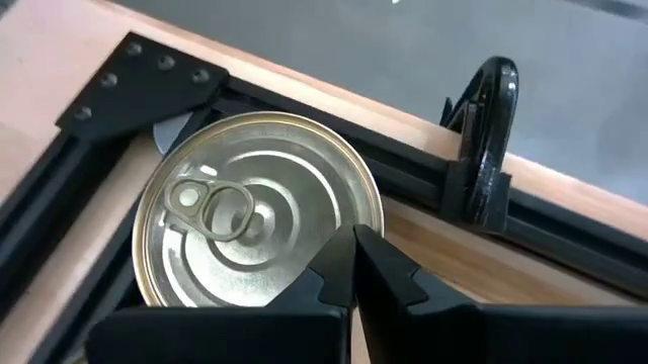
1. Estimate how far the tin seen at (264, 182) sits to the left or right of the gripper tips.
33 mm to the left
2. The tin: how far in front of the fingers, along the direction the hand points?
18 mm
